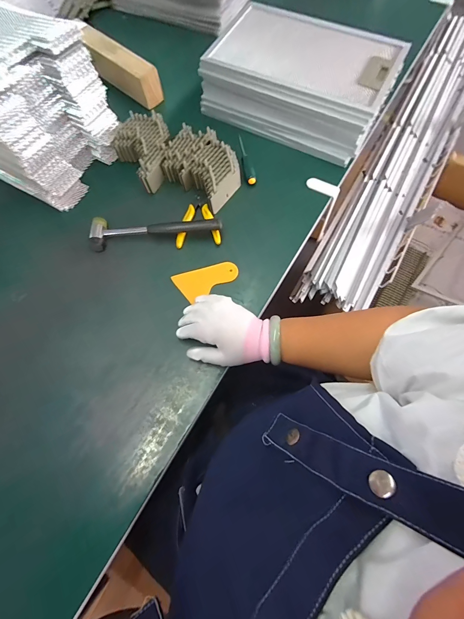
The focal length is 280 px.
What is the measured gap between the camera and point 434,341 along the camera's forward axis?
220 millimetres

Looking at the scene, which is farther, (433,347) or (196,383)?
(196,383)

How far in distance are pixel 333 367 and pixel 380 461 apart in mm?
191

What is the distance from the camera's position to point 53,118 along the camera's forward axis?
0.493 meters

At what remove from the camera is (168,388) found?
1.407ft

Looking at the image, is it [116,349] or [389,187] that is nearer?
[116,349]

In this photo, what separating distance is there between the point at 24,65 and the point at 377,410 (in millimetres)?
649

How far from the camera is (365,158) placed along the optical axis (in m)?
0.763

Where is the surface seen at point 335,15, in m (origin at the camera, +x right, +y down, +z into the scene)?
(0.287, -0.819, 0.789)

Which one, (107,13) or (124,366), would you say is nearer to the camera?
(124,366)

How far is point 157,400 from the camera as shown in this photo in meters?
0.421

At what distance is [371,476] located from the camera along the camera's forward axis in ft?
0.573

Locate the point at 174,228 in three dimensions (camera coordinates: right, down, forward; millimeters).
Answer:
(-104, -145, 506)

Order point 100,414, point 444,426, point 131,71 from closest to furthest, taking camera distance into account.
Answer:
point 444,426 → point 100,414 → point 131,71

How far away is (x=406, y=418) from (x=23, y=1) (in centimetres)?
114.0

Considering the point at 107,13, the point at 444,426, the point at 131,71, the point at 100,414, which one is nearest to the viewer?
the point at 444,426

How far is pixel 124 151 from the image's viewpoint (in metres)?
0.562

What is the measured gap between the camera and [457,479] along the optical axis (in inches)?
5.76

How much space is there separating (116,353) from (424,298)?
796mm

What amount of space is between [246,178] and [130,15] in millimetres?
665

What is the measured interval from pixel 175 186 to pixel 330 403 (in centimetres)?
49.0

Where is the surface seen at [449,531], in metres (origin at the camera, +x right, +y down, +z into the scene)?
(0.106, 0.109, 0.139)

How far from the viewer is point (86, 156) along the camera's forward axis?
57.6 cm
